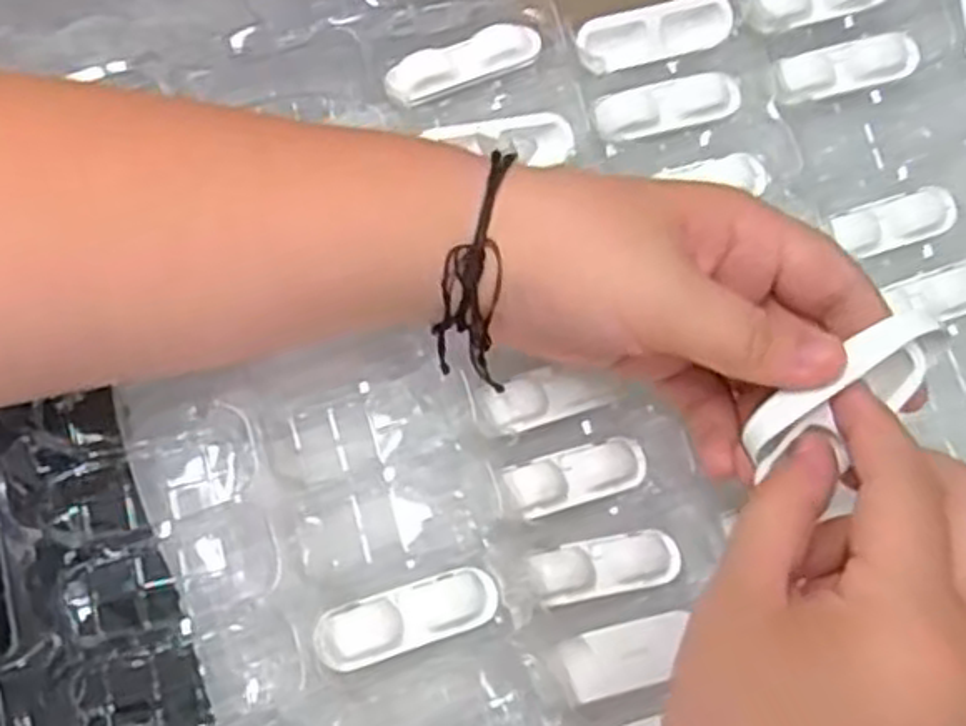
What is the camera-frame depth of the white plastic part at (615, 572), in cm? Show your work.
Edge pixels: (533, 581), (679, 551)
Actual span across the view ≈ 5.4 cm
Span in pixels = √((679 - 533)² + (581 - 551)²) = 149 px
Focal length ≈ 1020 px
Depth = focal length · actual span / span in pixels = 1020 · 5.4 / 149 = 37.0 cm
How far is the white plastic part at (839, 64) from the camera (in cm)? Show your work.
Edge pixels: (775, 85), (919, 50)
Actual span across the view ≈ 6.0 cm
Span in pixels = √((919 - 775)² + (85 - 50)²) = 148 px
Depth = focal length · actual span / span in pixels = 1020 · 6.0 / 148 = 41.4 cm
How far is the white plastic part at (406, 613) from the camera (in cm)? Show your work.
Edge pixels: (315, 651), (498, 587)
Actual span across the view ≈ 6.5 cm
Span in pixels = √((498 - 315)² + (651 - 587)²) = 194 px
Depth = focal length · actual span / span in pixels = 1020 · 6.5 / 194 = 34.2 cm
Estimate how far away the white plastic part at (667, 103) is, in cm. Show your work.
Edge pixels: (595, 123), (739, 89)
Actual span across the view ≈ 6.0 cm
Span in pixels = √((739 - 595)² + (123 - 89)²) = 148 px
Depth = focal length · actual span / span in pixels = 1020 · 6.0 / 148 = 41.4 cm
